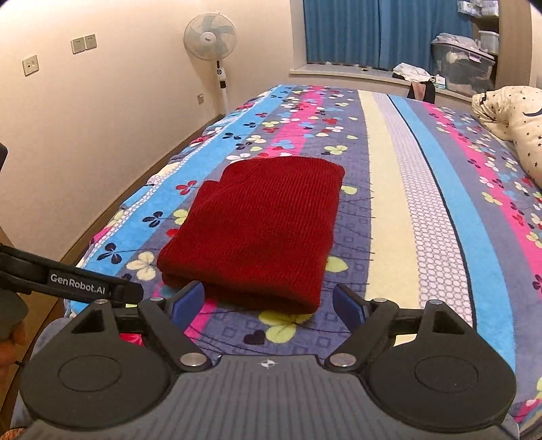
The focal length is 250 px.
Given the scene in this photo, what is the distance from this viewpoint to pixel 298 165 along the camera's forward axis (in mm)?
485

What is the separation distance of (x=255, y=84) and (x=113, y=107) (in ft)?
4.24

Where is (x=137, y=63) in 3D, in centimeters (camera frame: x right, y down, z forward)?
(-86.5, -107.4, 125.2)

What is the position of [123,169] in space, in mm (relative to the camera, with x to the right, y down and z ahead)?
(-932, -371, 1417)

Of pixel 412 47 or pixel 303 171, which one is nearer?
pixel 303 171

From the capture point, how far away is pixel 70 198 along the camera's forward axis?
3.499ft

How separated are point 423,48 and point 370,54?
1.990 ft

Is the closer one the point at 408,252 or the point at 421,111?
the point at 408,252

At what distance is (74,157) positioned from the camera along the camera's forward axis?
103.8cm

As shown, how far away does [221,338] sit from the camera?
0.33 meters

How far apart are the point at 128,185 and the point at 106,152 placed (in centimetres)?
29.6

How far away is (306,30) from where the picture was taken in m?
2.08

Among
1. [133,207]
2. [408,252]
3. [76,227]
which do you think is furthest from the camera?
[76,227]

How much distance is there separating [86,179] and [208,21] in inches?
57.49

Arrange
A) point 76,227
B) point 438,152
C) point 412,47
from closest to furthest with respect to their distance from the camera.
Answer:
point 438,152 < point 76,227 < point 412,47

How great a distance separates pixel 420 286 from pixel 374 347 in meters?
0.37

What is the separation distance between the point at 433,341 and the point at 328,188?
1.352ft

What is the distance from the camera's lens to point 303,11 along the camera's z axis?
1.91 metres

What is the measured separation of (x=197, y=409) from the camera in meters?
0.04

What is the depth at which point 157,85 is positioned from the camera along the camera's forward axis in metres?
1.50

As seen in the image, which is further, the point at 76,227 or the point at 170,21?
the point at 170,21

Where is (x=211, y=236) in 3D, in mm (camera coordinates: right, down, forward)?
(-87, 15, 379)

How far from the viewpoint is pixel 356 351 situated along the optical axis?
0.198ft
